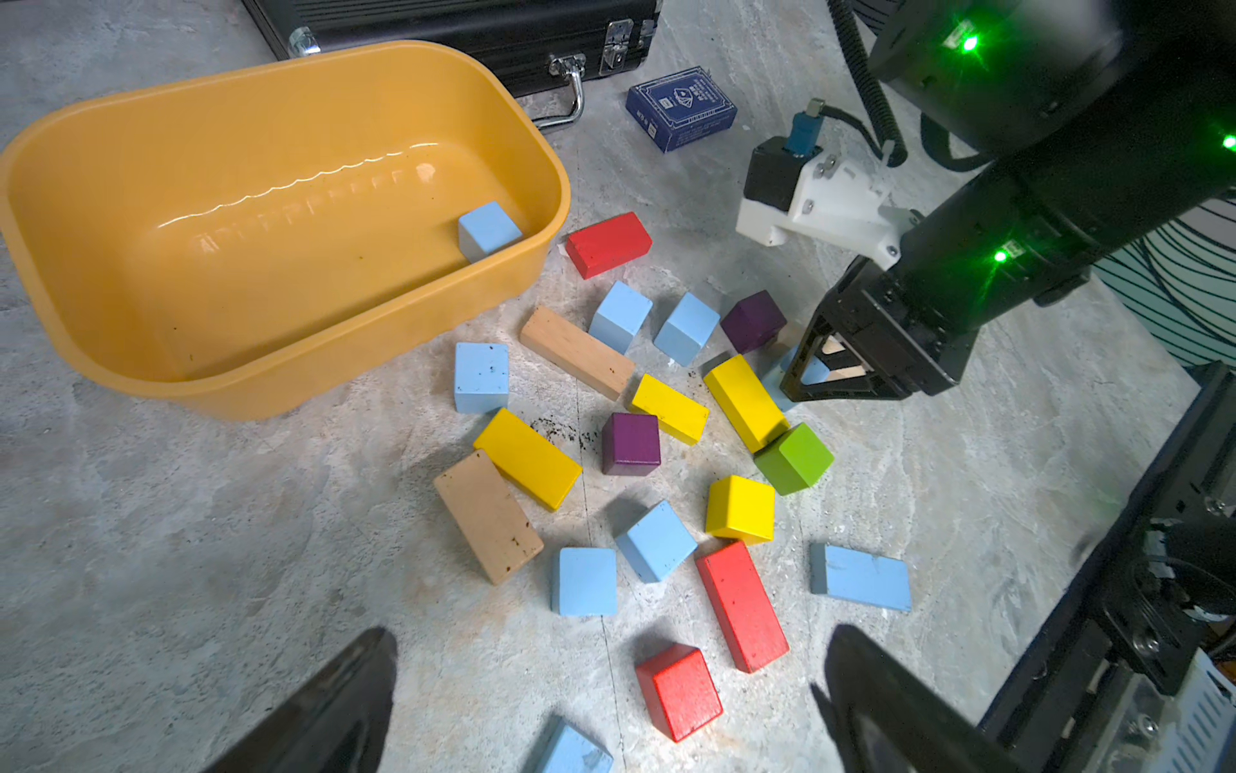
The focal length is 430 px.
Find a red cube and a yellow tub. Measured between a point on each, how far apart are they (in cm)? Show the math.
Red cube: at (757, 642), depth: about 24.3 cm
Yellow tub: at (229, 216), depth: about 26.8 cm
Gap across the image: about 39.5 cm
Depth gap = 26.8 - 24.3 = 2.5 cm
Straight-line distance = sqrt(gap across the image^2 + depth gap^2) = sqrt(39.5^2 + 2.5^2) = 39.6 cm
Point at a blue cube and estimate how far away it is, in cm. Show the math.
Pixel: (624, 310)
Edges: (604, 343), (635, 291)
Size in pixels = sqrt((635 - 604)^2 + (343 - 291)^2) = 61 px
Real size: about 3.8 cm
Depth = focal length * real size / size in pixels = 430 * 3.8 / 61 = 26.8 cm
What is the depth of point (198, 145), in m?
0.242
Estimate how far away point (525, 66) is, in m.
0.343
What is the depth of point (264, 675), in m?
0.200
